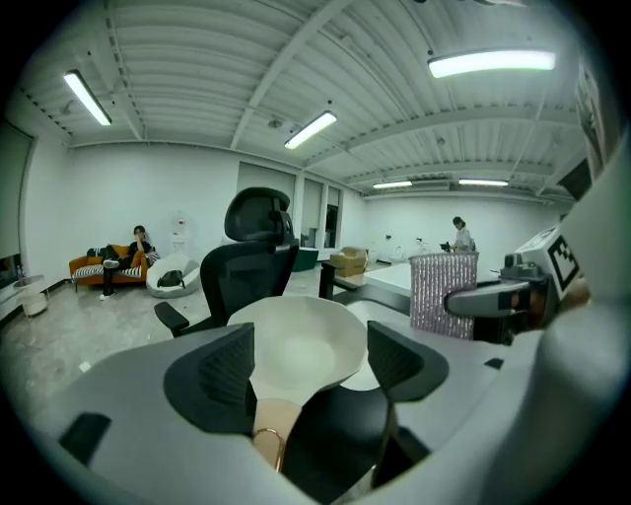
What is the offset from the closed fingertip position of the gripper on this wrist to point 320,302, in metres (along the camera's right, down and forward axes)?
(0.013, 0.104, 0.330)

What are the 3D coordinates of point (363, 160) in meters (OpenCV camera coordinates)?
(1.193, -2.200, 3.168)

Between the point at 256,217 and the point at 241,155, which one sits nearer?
the point at 256,217

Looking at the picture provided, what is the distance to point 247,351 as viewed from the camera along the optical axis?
0.071m

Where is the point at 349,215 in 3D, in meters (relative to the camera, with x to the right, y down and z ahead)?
(1.288, -1.293, 5.220)

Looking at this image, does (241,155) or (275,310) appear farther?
(241,155)

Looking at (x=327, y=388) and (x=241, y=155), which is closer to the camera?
(x=327, y=388)

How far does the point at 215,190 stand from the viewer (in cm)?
265.7

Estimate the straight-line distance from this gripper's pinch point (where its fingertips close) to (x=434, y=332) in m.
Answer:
0.153

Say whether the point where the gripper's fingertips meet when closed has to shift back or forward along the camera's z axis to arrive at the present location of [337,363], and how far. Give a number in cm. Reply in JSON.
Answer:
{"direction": "forward", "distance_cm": 16.6}

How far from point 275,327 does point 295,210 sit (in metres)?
3.928

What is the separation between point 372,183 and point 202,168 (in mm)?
4923

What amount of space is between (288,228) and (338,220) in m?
4.754

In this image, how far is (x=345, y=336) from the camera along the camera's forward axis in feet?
1.062

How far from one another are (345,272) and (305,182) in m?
2.840

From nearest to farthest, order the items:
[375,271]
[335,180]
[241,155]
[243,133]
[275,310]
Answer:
1. [275,310]
2. [375,271]
3. [243,133]
4. [241,155]
5. [335,180]

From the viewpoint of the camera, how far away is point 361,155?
3053 millimetres

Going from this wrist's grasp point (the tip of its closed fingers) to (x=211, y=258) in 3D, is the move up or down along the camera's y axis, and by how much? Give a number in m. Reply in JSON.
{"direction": "up", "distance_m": 0.034}

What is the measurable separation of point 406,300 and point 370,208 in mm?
5587

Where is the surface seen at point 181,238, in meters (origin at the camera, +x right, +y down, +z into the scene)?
(-2.524, -0.247, 2.285)

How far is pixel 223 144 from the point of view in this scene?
2.406 meters

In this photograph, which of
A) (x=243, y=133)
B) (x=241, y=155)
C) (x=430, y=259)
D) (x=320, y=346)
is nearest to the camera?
(x=430, y=259)

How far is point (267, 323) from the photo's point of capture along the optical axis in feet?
1.228

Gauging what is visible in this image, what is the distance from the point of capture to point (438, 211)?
12.581 feet

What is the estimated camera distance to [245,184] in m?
3.124

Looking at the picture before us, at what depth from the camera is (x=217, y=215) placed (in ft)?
9.052

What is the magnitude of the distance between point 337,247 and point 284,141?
358.2cm
